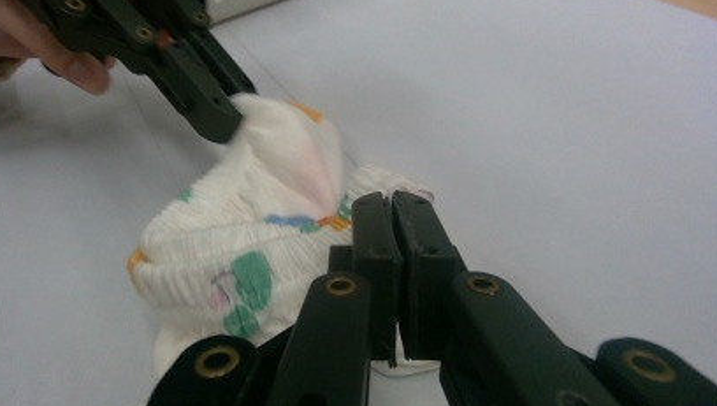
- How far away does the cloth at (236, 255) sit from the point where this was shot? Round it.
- 11 cm
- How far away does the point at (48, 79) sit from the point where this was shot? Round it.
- 30 cm
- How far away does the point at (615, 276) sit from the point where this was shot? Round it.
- 17 cm
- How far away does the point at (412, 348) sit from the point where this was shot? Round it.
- 8 cm
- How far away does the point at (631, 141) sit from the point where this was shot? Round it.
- 22 cm
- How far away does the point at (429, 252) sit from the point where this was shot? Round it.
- 8 cm
